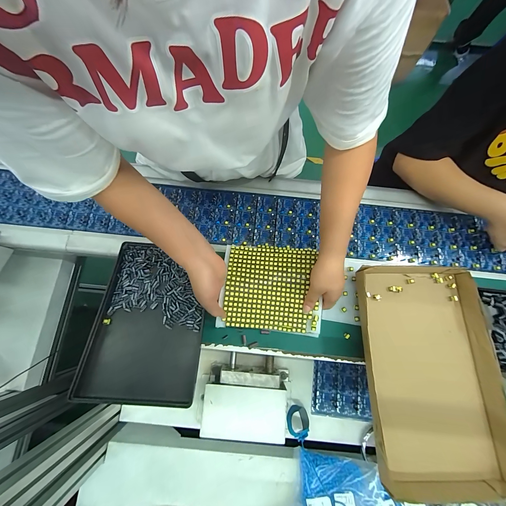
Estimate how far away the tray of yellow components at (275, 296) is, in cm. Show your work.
Opposite edges: (219, 301), (321, 301)
Physical span ≈ 20.5 cm
Span in pixels = 321 − 219 = 102 px
Focal length ≈ 220 px
Depth = focal length × physical span ÷ span in pixels = 220 × 20.5 ÷ 102 = 44.2 cm
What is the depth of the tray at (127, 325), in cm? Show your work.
Opposite edges: (133, 242), (133, 404)
Physical span ≈ 31.0 cm
Span in pixels = 404 − 242 = 162 px
Depth = focal length × physical span ÷ span in pixels = 220 × 31.0 ÷ 162 = 42.1 cm
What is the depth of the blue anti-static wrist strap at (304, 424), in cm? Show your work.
Opposite edges: (299, 405), (299, 442)
Physical span ≈ 8.4 cm
Span in pixels = 442 − 405 = 37 px
Depth = focal length × physical span ÷ span in pixels = 220 × 8.4 ÷ 37 = 49.9 cm
